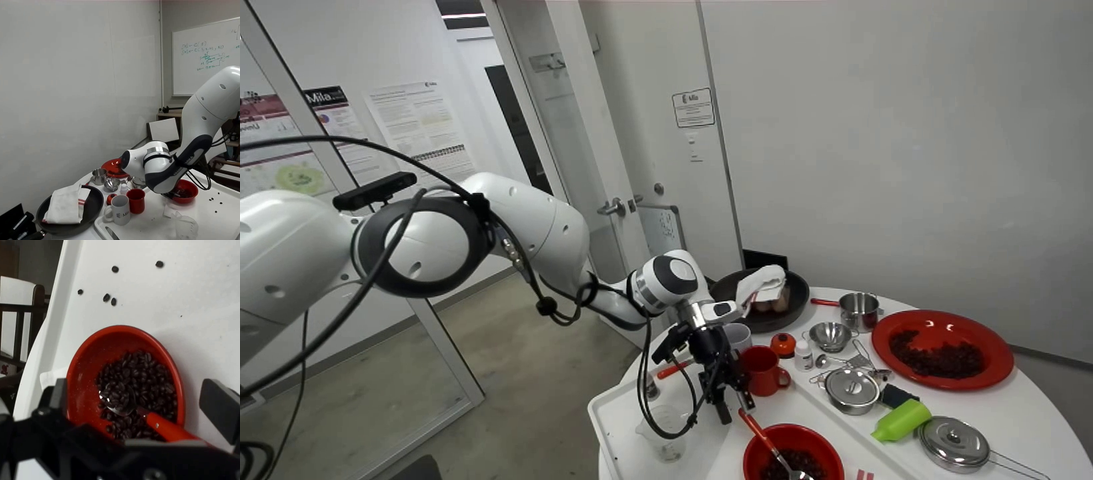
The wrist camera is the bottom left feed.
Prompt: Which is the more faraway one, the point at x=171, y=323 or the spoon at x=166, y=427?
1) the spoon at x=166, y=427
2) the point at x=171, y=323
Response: 2

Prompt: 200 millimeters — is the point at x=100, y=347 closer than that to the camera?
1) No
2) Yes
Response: 1

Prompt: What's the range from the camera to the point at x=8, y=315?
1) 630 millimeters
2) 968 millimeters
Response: 2

